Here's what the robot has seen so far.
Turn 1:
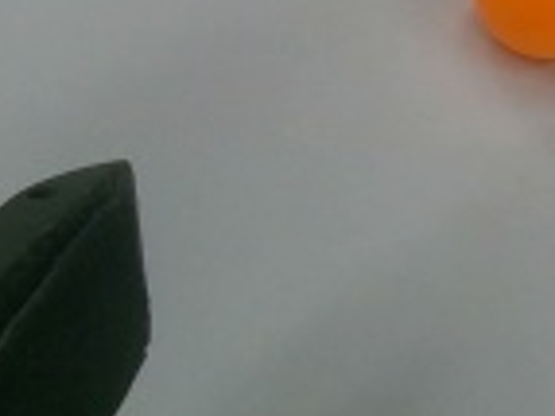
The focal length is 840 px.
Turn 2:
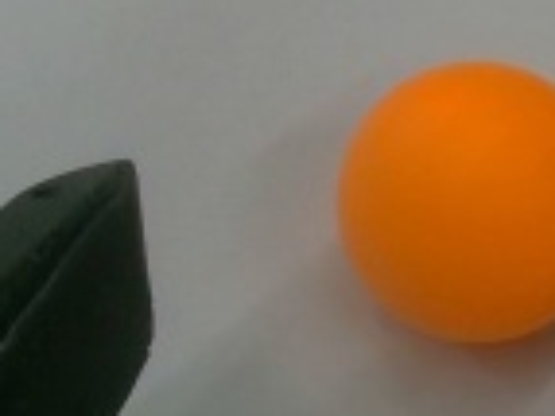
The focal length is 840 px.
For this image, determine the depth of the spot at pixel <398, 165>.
105 millimetres.
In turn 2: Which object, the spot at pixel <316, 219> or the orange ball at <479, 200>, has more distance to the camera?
The spot at pixel <316, 219>.
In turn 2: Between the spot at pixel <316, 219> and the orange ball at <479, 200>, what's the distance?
41 millimetres.
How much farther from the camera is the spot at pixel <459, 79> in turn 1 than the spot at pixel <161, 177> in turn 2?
64 millimetres.
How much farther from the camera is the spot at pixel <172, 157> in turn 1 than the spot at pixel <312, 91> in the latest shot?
39 millimetres.
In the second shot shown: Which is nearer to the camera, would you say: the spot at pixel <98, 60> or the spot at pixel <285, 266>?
The spot at pixel <285, 266>.
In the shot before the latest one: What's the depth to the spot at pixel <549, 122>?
198 millimetres.
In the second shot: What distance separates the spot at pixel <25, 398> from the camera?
75 millimetres.
